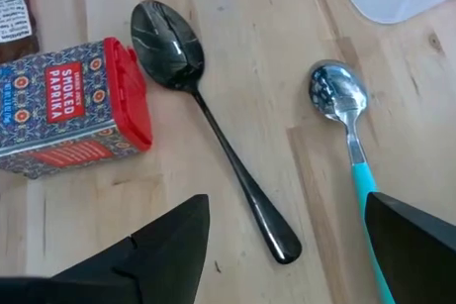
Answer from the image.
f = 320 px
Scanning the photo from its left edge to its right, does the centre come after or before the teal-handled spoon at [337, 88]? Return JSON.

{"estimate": "before"}

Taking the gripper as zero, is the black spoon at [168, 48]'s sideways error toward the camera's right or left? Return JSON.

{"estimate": "left"}

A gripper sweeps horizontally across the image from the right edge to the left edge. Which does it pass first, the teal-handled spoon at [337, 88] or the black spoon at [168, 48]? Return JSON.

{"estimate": "the teal-handled spoon"}

